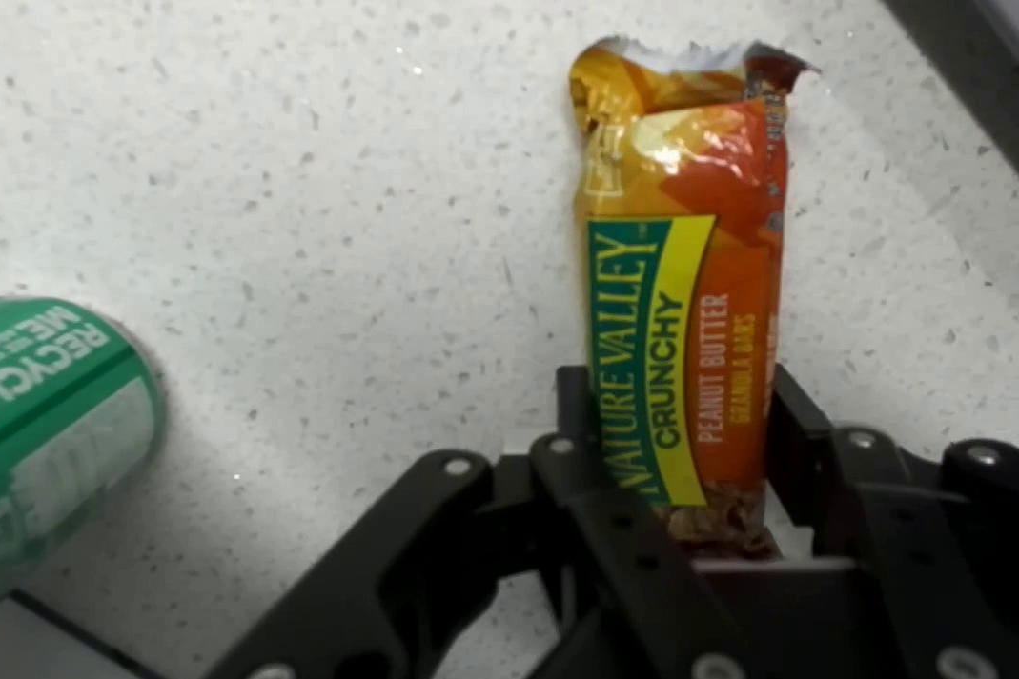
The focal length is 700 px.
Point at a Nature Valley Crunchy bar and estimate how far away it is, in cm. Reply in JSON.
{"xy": [680, 117], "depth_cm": 12.4}
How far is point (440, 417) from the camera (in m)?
0.180
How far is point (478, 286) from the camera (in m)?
0.167
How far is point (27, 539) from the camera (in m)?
0.135
